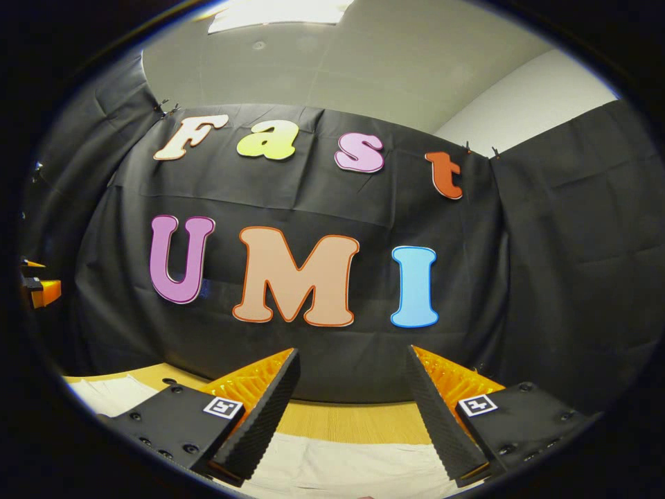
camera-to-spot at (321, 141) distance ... 73.1 cm.
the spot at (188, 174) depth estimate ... 62.8 cm.
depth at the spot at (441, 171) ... 78.7 cm.
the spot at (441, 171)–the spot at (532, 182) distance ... 47.9 cm.
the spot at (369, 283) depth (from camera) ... 63.2 cm.
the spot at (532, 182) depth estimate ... 65.9 cm.
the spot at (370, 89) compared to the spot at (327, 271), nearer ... The spot at (327, 271).
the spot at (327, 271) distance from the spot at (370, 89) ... 202.7 cm.
